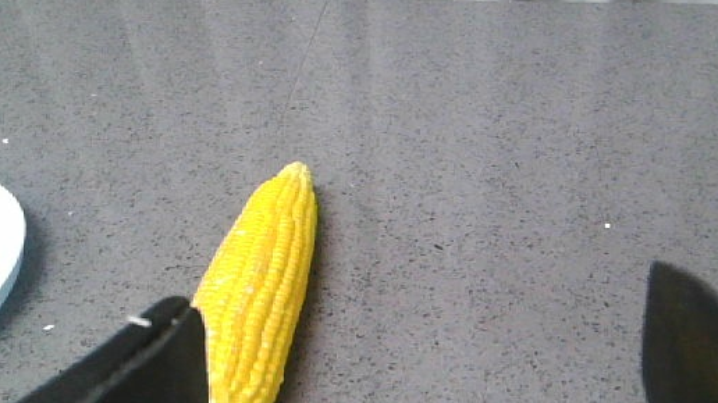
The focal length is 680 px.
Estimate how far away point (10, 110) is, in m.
0.530
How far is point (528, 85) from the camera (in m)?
0.562
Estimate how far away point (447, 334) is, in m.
0.359
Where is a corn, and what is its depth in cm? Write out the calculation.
Pixel: (251, 291)
Edge pixels: (198, 290), (298, 316)
Span in the image = √((298 − 198)² + (316 − 290)²) = 103 px
True span ≈ 4.8 cm
Distance = focal length × true span ÷ span in the image = 680 × 4.8 ÷ 103 = 31.7 cm
